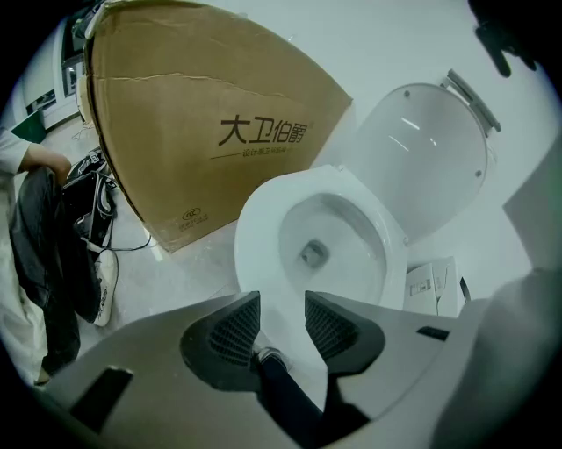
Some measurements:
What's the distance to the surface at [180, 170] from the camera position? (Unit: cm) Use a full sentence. In camera coordinates, the surface at [180, 170] has a depth of 24.5cm.
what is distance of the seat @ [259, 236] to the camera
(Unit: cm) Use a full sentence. The z-distance from the camera to the seat @ [259, 236] is 16.5cm.
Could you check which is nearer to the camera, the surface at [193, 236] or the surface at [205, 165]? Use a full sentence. Of the two, the surface at [193, 236] and the surface at [205, 165], the one nearest the camera is the surface at [205, 165].
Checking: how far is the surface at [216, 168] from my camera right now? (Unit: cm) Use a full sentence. Relative to the camera, the surface at [216, 168] sits at a depth of 31.9cm.
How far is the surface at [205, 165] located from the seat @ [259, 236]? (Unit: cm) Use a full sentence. The real-world distance between the surface at [205, 165] and the seat @ [259, 236] is approximately 26.0cm.
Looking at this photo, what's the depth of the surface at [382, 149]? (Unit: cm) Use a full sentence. The z-distance from the camera to the surface at [382, 149] is 27.9cm.
